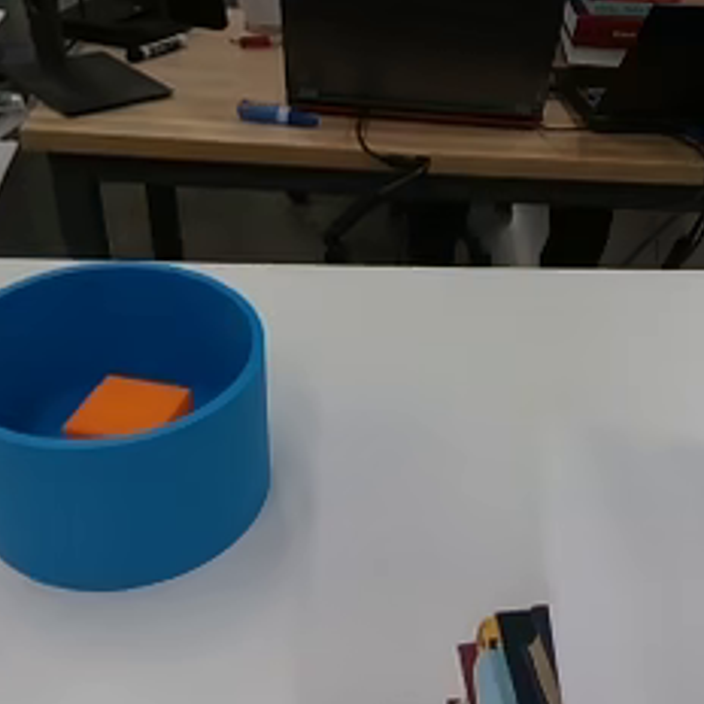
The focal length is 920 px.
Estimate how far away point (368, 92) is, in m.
1.285
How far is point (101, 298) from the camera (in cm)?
56.4
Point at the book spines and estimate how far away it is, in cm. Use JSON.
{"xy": [508, 681], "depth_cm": 37.1}
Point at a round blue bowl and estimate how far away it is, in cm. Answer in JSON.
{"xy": [116, 514], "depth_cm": 45.7}
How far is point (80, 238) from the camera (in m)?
1.311
